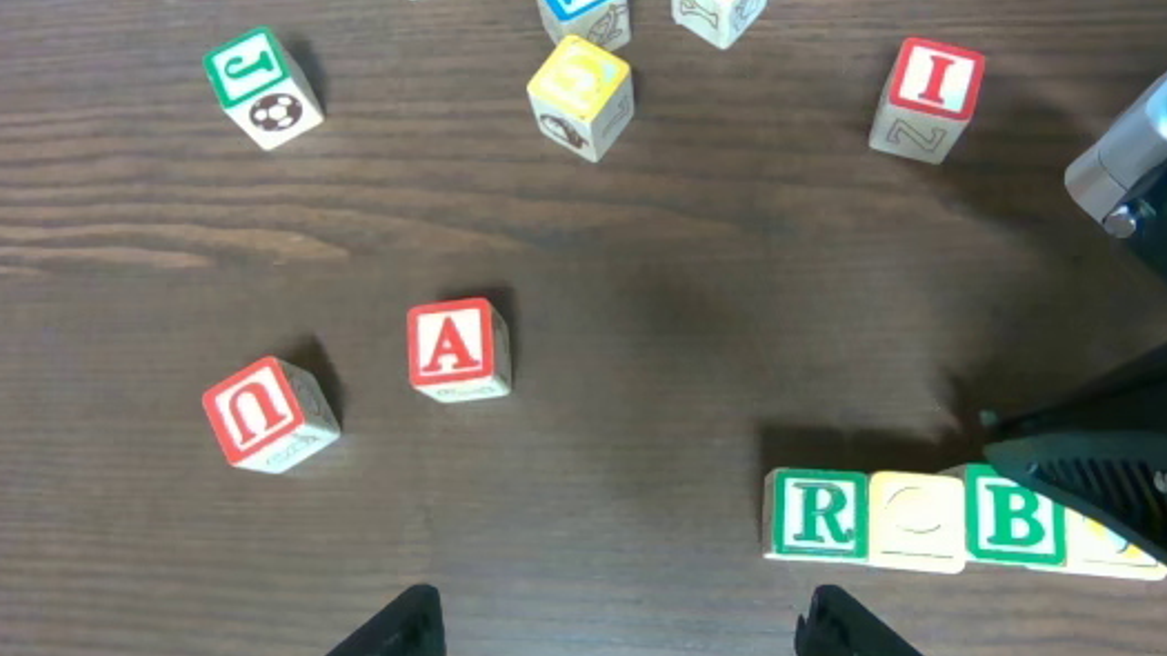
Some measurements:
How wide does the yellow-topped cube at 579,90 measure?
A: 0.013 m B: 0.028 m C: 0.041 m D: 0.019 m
C
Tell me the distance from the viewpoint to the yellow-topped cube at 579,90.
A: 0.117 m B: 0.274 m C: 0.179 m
B
